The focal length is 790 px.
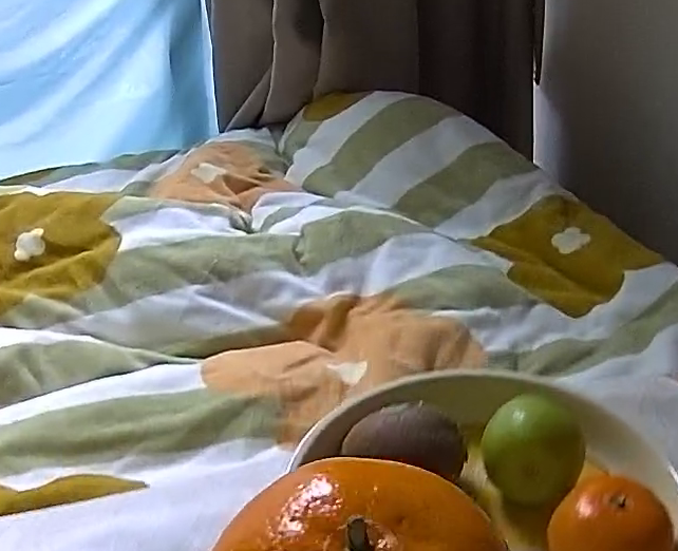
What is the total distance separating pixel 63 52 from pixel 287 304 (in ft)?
2.838

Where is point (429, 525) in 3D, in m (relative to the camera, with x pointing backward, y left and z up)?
(-0.122, -0.015, -0.040)

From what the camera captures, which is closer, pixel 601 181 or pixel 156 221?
pixel 156 221

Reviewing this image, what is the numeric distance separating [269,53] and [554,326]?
74.2 cm

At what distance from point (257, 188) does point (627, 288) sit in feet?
1.893

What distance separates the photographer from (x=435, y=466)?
371 mm

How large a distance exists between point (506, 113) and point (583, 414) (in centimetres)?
119.3

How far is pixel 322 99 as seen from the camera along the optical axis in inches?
51.74

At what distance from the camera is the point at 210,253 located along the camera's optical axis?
90.9 cm

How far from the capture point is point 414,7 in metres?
1.334

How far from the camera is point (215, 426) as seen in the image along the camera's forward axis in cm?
70.5

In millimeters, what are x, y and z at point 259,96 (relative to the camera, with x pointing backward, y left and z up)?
(-1372, 140, 320)

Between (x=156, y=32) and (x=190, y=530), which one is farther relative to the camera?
(x=156, y=32)

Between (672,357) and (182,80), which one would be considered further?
(182,80)

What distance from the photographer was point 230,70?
53.80 inches

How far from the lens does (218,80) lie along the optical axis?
138.5cm

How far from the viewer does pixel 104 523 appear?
0.386 metres

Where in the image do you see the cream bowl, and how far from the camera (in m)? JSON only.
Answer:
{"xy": [675, 492], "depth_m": 0.350}
